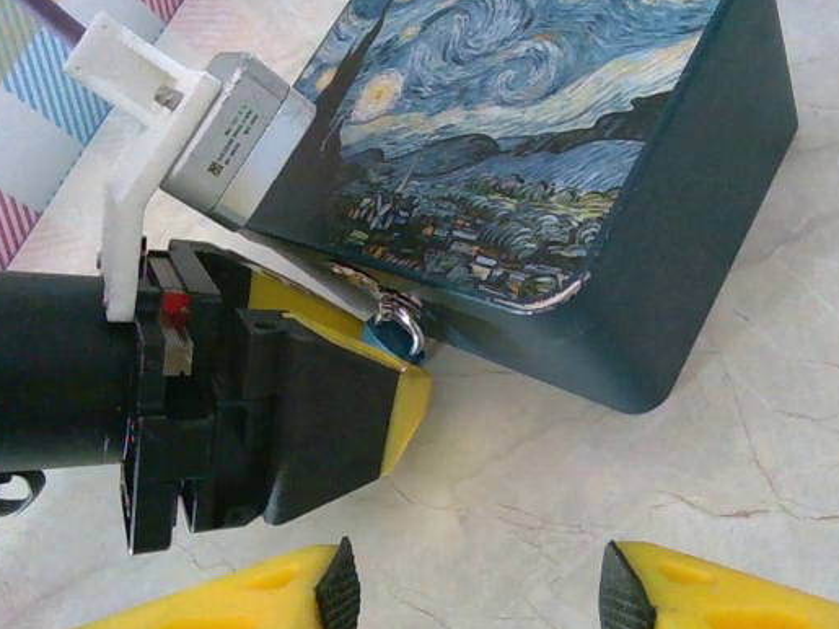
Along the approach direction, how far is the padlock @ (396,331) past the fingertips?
Around 13.7 centimeters to go.
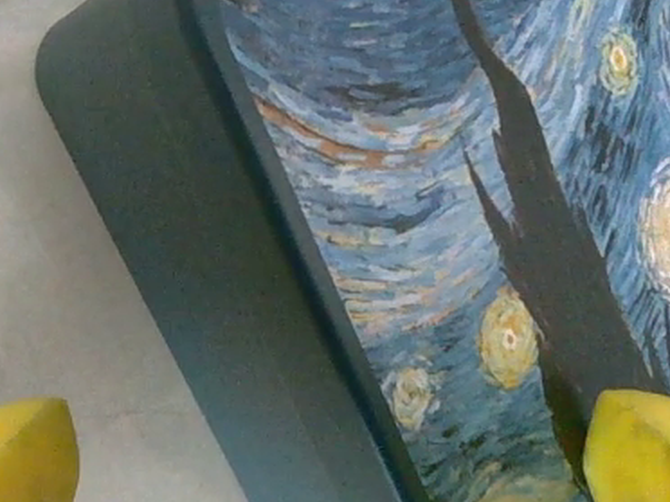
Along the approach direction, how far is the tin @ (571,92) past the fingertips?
Around 2.4 centimeters to go.
